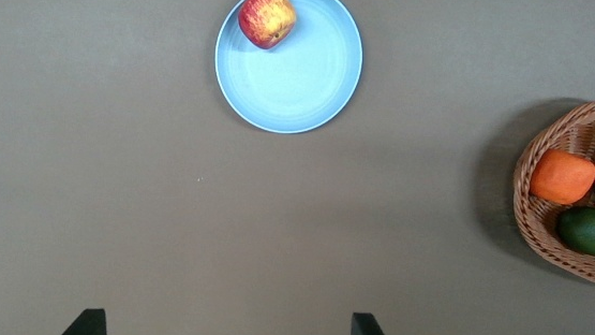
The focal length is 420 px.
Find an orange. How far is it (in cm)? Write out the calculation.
Pixel: (563, 179)
Opposite edges: (555, 202), (571, 153)
Span in pixels = √((571 - 555)² + (202 - 153)²) = 52 px
Physical span ≈ 6.8 cm
Depth = focal length × physical span / span in pixels = 420 × 6.8 / 52 = 54.9 cm
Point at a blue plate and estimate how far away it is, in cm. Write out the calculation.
Pixel: (288, 88)
Opposite edges: (216, 57), (361, 57)
Span in pixels = 361 - 216 = 145 px
Physical span ≈ 20.0 cm
Depth = focal length × physical span / span in pixels = 420 × 20.0 / 145 = 57.9 cm
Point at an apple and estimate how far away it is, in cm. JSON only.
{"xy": [267, 16], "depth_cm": 50.6}
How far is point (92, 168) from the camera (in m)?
0.630
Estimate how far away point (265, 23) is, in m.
0.508
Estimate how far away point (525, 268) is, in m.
0.647
